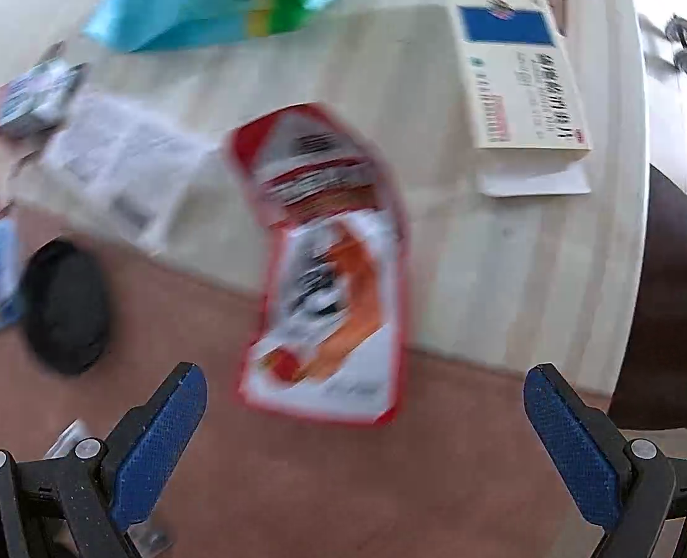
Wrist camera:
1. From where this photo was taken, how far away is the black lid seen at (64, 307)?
8.6 in
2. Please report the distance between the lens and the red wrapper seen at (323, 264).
7.6 in
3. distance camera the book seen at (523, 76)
7.1 in
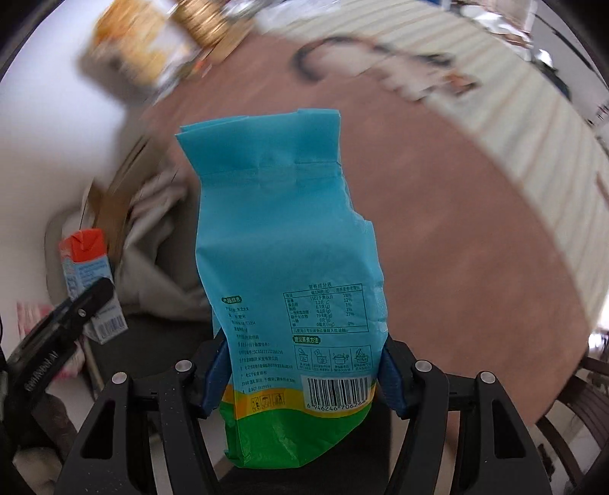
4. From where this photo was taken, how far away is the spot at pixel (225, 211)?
3.7 in
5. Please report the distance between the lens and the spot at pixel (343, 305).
3.6 in
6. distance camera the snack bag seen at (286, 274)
3.6 in
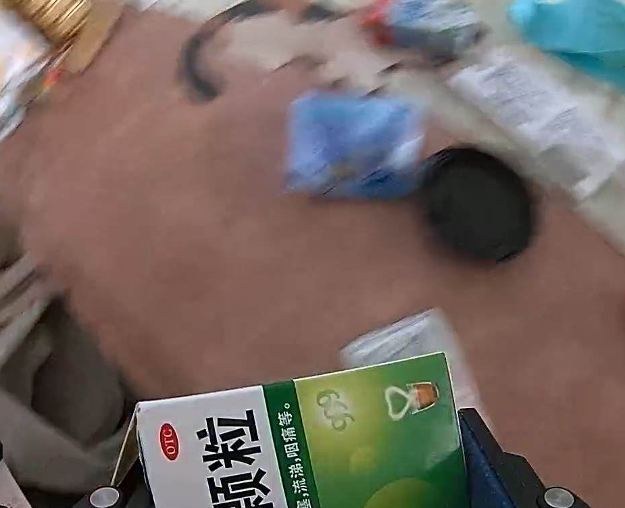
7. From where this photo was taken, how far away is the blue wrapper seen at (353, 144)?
11.8 in
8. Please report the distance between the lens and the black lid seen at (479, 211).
11.3 in
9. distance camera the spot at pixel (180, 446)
3.0 in
